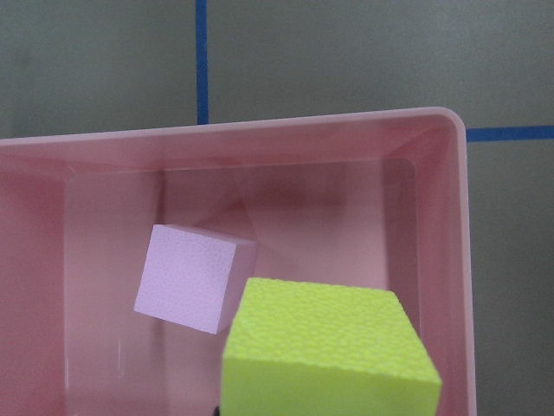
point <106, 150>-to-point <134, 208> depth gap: 71 mm
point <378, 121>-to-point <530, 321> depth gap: 69 mm
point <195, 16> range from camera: 342 mm
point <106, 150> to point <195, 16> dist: 149 mm
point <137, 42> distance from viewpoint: 352 mm
